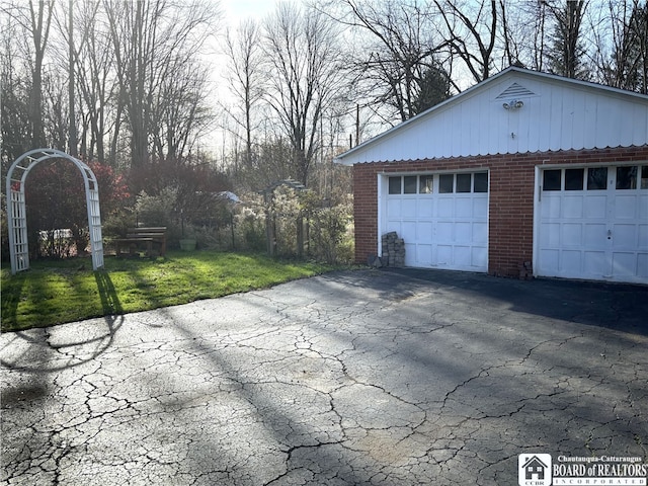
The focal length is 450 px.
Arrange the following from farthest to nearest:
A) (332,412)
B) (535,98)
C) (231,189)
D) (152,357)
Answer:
1. (231,189)
2. (535,98)
3. (152,357)
4. (332,412)

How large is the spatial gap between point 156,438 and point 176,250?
41.0 feet

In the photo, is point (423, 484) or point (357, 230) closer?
point (423, 484)

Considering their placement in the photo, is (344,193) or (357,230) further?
(344,193)

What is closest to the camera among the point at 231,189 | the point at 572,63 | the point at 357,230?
the point at 357,230

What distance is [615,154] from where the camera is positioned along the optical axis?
28.8 ft

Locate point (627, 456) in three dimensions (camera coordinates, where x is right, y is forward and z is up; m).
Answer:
(2.02, 3.03, -1.42)

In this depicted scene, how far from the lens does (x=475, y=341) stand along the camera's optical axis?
5617 millimetres

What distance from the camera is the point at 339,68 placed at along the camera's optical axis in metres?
21.9

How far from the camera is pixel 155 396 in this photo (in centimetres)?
409

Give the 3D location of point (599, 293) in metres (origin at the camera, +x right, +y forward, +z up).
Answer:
(5.07, 8.36, -0.92)

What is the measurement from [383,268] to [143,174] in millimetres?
10689

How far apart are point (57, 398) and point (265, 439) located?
2130 mm

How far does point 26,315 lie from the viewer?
6836 millimetres

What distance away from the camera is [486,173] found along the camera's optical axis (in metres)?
10.4

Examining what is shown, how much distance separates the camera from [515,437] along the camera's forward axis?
3287 mm

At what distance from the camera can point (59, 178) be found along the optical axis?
42.0ft

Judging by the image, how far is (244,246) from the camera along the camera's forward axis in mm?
15047

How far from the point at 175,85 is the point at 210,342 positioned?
81.8ft

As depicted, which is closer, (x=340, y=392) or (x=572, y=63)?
(x=340, y=392)

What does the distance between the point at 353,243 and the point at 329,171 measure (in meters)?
23.6

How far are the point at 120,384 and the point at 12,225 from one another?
26.2 ft

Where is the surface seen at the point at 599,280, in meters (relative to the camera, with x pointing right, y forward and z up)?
(5.66, 9.34, -0.78)
